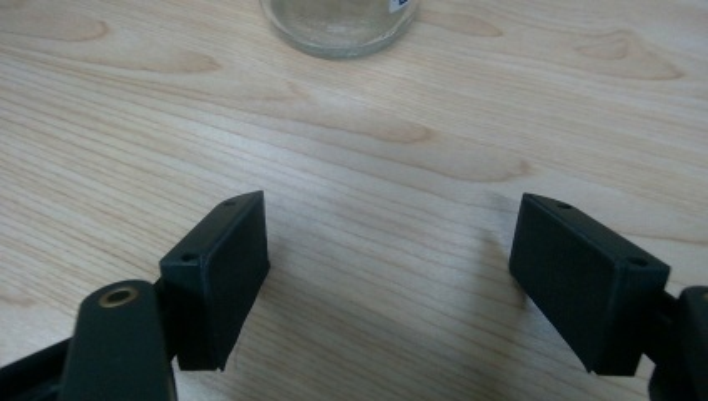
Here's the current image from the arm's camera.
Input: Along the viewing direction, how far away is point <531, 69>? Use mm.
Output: 137mm
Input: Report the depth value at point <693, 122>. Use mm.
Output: 127mm
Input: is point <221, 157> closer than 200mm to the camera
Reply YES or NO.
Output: YES
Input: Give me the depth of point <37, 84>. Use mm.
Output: 134mm
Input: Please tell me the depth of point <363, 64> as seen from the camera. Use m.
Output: 0.137m
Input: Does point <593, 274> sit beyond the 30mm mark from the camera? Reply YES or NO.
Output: YES
